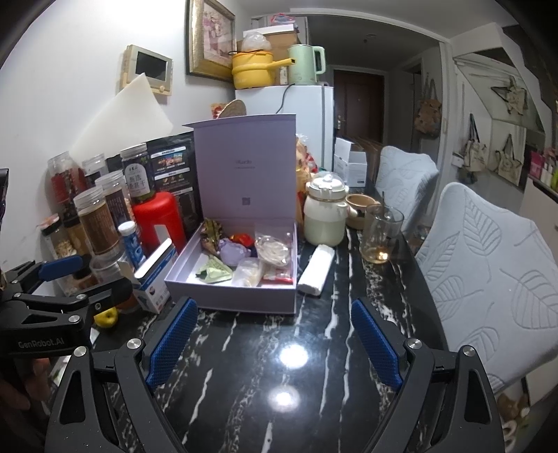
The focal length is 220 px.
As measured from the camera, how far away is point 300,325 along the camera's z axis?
31.4 cm

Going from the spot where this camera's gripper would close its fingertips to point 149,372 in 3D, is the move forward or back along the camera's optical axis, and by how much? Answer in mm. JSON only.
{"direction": "back", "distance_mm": 66}

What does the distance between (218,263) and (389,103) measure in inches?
153.74

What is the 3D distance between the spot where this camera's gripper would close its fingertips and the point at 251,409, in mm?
191

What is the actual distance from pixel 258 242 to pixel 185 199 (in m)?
0.21

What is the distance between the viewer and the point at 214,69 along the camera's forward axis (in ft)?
2.45

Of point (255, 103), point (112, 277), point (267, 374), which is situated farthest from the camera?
point (255, 103)

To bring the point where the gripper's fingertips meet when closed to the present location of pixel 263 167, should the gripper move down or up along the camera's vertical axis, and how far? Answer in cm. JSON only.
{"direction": "up", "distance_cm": 18.5}

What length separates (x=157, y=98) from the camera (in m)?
0.53

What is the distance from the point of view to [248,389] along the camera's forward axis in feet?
0.74

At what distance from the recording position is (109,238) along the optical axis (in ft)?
0.92

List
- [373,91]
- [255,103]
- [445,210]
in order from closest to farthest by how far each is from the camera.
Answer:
[445,210], [255,103], [373,91]

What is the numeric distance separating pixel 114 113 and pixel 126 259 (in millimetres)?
402

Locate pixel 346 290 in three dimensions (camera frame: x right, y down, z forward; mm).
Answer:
(133, 97, 374)

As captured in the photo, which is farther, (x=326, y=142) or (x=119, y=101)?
(x=326, y=142)

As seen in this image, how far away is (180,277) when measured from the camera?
378 millimetres

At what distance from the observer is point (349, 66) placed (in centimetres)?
262.7

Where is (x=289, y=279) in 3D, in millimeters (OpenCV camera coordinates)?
(28, 77, 390)

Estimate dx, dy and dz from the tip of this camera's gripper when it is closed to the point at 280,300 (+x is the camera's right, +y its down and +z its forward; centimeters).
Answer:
(0.8, 6.0, 19.1)

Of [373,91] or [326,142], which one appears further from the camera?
[373,91]

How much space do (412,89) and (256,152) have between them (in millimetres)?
3187

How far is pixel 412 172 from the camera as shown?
621 millimetres

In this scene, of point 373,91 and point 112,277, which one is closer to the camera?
point 112,277

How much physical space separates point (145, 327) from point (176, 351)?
0.29 m

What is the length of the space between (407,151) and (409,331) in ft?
10.47

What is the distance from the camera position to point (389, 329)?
0.09 metres

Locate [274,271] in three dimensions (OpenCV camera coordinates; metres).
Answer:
(0.000, 0.064, 0.403)
